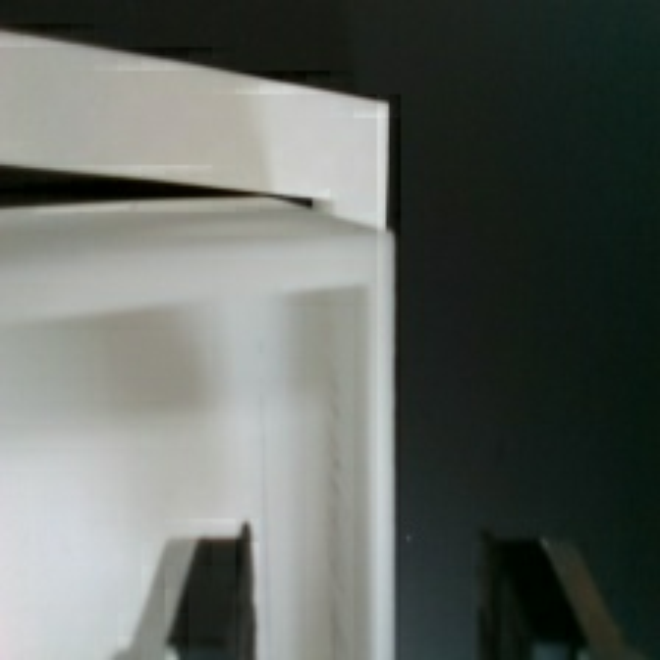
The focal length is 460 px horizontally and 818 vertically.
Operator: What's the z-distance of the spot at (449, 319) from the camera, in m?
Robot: Somewhere near 0.215 metres.
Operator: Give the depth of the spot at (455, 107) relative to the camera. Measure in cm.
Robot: Looks like 20.6 centimetres.
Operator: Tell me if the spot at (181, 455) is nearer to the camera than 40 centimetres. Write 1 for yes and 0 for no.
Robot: 1
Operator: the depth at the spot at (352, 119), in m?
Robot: Maybe 0.161 metres.
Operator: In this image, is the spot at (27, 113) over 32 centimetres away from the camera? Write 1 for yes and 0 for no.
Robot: 0
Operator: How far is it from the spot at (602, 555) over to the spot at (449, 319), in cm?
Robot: Around 12.9 centimetres, point to point.
